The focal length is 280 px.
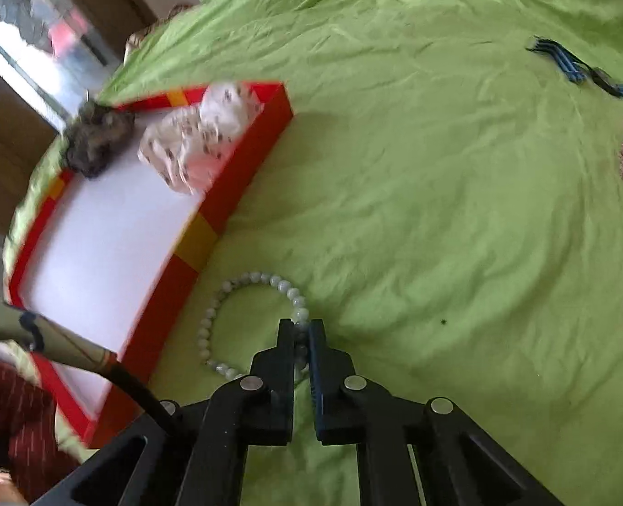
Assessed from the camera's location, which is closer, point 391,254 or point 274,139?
point 391,254

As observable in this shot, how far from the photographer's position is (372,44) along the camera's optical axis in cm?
21.0

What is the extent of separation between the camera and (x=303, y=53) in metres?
0.23

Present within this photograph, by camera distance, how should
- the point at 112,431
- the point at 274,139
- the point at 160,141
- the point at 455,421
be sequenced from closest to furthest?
the point at 455,421 < the point at 112,431 < the point at 160,141 < the point at 274,139

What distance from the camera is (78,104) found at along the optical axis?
2.112 feet

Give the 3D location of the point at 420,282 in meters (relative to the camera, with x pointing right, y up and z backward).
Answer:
(0.049, -0.013, -0.119)

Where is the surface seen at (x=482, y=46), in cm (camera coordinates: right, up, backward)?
(16.7, 19.6, -17.5)

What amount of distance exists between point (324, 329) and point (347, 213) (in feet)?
0.20

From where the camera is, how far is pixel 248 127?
0.15 m

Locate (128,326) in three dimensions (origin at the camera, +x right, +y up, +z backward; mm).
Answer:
(-112, -46, -143)

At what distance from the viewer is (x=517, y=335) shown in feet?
0.32

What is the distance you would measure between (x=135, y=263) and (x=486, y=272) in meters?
0.20

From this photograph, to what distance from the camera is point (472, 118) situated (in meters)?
0.15

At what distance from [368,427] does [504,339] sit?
79 mm

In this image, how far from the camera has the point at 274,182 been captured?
0.17 meters

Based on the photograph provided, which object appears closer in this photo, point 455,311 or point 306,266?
point 455,311

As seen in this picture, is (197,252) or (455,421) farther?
(197,252)

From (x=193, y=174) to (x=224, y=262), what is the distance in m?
0.06

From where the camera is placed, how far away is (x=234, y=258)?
15.1cm

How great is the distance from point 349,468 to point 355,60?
28.3 centimetres

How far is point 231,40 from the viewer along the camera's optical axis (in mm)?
301

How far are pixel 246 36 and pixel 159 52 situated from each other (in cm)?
22.2

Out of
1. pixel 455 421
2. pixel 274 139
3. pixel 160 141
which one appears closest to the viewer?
pixel 455 421
